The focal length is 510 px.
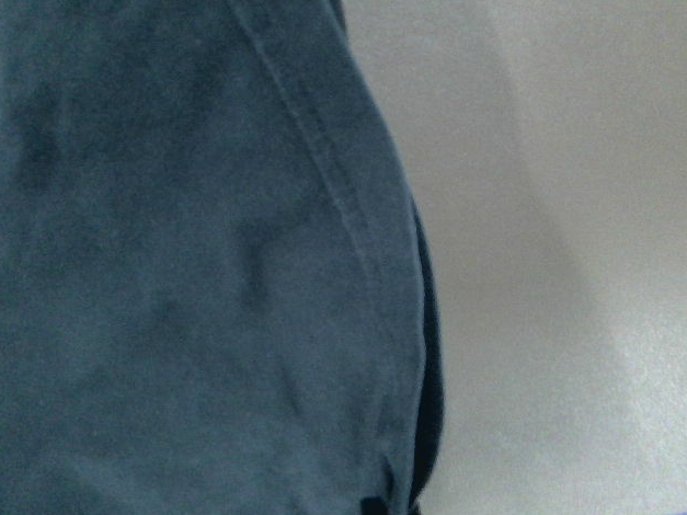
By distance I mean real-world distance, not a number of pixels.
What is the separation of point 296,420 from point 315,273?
1.93 inches

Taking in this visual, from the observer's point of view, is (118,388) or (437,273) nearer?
(437,273)

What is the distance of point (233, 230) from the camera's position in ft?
0.49

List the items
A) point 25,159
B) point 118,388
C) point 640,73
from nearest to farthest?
point 640,73
point 25,159
point 118,388

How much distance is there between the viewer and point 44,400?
0.608 ft

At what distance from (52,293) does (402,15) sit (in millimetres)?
140

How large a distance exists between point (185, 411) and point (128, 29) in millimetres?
120

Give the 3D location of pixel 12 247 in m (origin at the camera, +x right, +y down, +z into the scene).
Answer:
(-0.107, -0.003, 0.164)

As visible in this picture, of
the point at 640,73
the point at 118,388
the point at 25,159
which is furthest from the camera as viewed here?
the point at 118,388

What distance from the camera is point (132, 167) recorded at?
15.2 cm

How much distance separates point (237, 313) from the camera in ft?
0.52

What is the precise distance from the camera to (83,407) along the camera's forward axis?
18.4cm

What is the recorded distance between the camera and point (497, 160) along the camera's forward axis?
5.66 inches

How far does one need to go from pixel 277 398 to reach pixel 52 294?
0.08m

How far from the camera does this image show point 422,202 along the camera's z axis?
148 millimetres

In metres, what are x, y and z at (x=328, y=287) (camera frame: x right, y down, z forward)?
(-0.004, 0.009, 0.148)

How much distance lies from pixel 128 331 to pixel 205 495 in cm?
6.5

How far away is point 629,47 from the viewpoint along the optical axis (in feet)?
0.43

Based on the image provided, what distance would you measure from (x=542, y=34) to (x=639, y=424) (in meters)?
0.12

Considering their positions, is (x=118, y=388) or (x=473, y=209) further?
(x=118, y=388)

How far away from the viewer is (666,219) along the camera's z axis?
14.4 cm

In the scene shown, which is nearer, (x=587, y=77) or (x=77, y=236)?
(x=587, y=77)

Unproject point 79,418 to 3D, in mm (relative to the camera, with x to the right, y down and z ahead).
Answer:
(-97, 59, 186)
